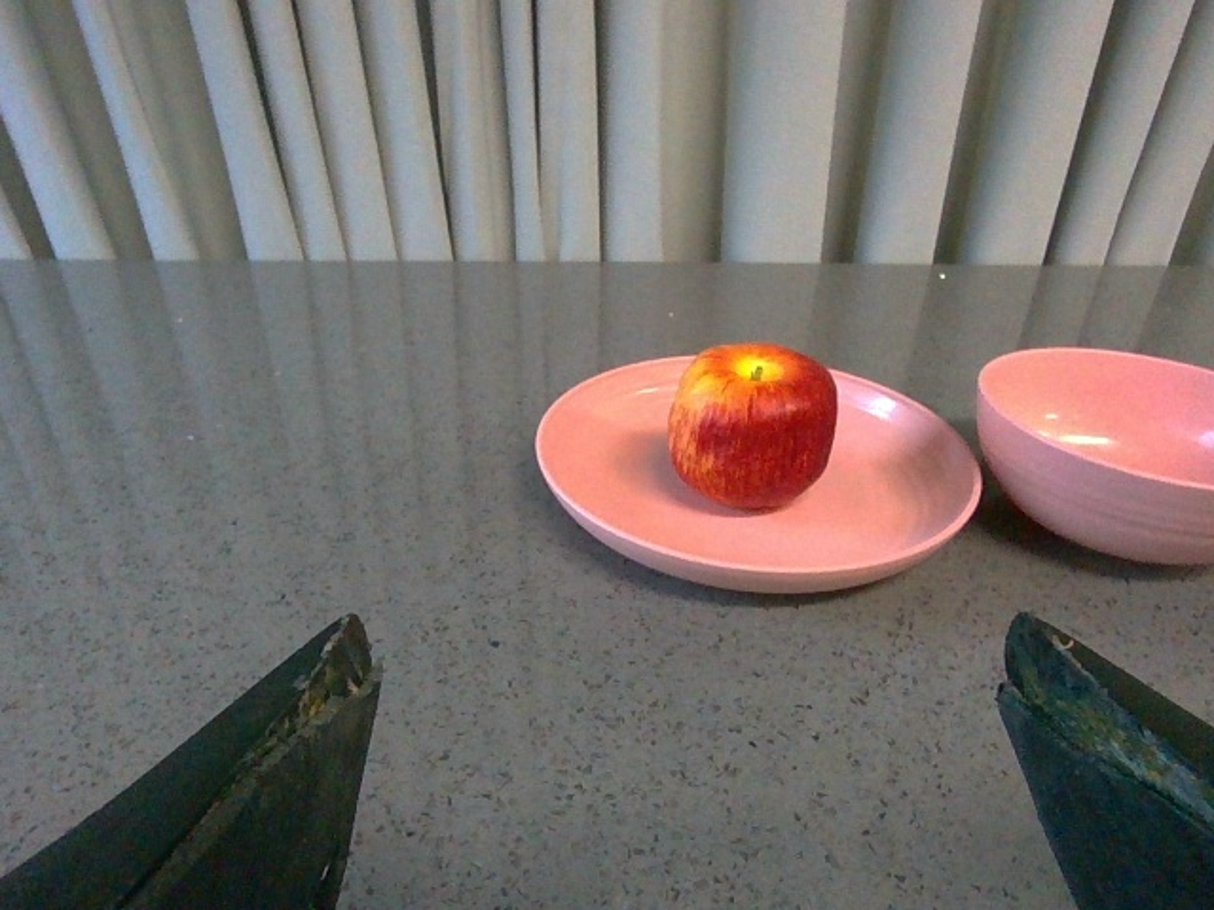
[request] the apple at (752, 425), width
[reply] ~66 mm
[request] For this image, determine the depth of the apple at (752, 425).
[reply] ~294 mm
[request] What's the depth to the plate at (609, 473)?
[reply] ~355 mm
